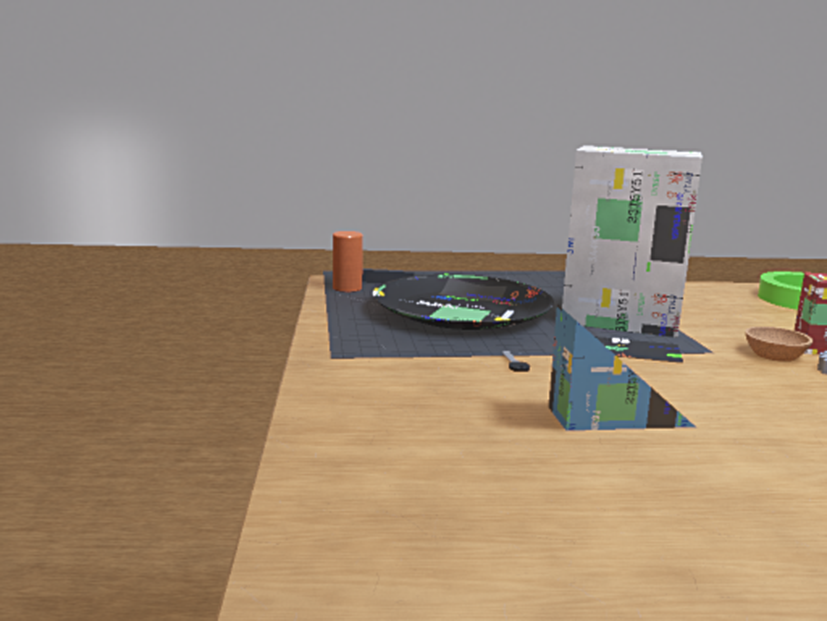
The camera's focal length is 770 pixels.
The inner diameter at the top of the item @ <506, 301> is 18.7 cm.
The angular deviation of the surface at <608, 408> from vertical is 0°.
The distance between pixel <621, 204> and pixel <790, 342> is 21.0 cm.
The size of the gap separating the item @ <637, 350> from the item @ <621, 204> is 2.4 cm.
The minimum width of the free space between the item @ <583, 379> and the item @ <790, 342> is 16.4 cm.
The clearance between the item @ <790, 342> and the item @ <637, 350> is 6.3 cm.
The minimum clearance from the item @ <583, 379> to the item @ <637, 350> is 10.3 cm.
